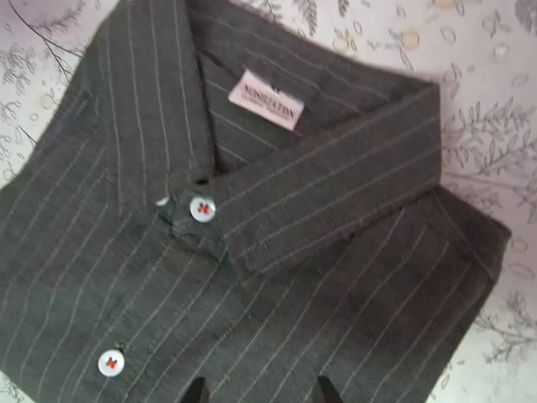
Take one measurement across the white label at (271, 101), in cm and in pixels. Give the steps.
Actual span ~ 3.4 cm
Endpoints: (236, 84), (300, 115)
Span in the image = sqrt((300 - 236)**2 + (115 - 84)**2) = 71 px
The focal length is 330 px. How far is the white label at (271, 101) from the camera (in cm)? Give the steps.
Distance = focal length * actual span / span in the image = 330 * 3.4 / 71 = 15.8 cm
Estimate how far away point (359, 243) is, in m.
0.14
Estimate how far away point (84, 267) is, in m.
0.16
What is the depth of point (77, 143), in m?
0.17
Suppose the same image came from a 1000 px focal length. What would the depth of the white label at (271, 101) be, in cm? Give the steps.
Distance = focal length * actual span / span in the image = 1000 * 3.4 / 71 = 47.9 cm
